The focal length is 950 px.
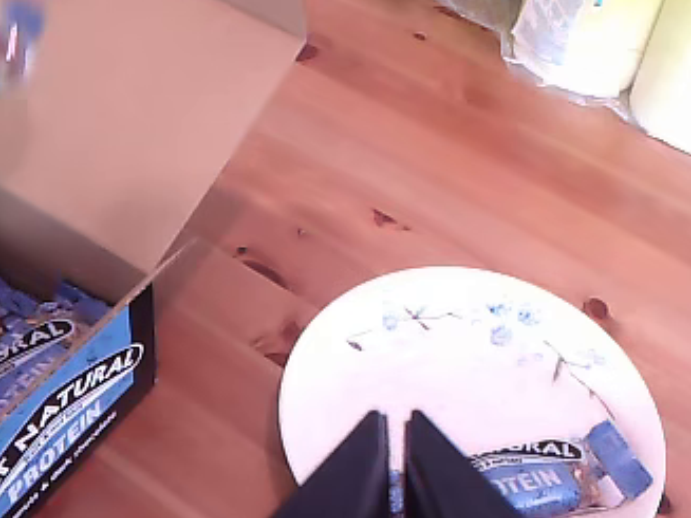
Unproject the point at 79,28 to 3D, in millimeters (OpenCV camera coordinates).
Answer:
(-136, -118, 492)

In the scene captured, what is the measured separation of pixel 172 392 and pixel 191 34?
0.610 ft

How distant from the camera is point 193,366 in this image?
0.524 meters

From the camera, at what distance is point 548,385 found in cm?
52.4

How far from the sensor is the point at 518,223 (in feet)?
2.061

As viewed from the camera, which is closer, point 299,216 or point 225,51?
point 225,51

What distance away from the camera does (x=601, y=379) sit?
51.3 centimetres

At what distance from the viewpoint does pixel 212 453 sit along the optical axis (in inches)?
19.20

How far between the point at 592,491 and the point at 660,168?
0.990 feet

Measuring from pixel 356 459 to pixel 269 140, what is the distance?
55.9 centimetres

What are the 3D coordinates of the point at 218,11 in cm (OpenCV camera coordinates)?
(-6.4, -12.5, 48.4)

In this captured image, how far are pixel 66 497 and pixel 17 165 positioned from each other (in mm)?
161

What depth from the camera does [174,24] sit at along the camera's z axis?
0.486 metres

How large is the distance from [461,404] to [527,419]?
0.117 ft

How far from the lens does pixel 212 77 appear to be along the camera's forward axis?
0.475 m

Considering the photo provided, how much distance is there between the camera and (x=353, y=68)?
0.727 meters

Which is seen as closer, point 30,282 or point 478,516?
point 478,516

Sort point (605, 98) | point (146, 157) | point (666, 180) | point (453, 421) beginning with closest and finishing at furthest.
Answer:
1. point (146, 157)
2. point (453, 421)
3. point (666, 180)
4. point (605, 98)

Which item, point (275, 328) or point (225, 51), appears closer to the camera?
point (225, 51)

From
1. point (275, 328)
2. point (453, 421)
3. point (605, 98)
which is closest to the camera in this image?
point (453, 421)

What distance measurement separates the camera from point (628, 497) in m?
0.463

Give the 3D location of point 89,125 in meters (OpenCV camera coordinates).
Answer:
(-0.126, -0.066, 0.474)

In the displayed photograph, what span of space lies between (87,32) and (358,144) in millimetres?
227
